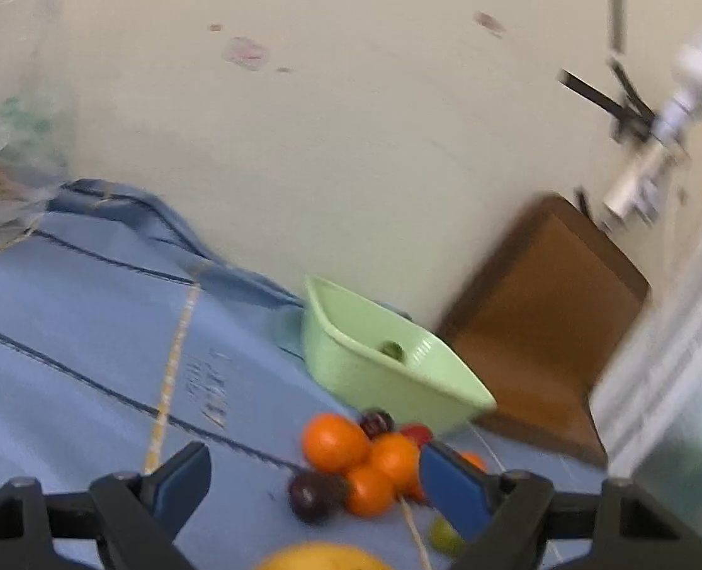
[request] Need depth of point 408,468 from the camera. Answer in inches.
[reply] 10.6 inches
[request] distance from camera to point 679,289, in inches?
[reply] 27.4 inches
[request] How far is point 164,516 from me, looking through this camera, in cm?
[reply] 9.0 centimeters
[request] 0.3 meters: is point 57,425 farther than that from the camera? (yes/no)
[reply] no
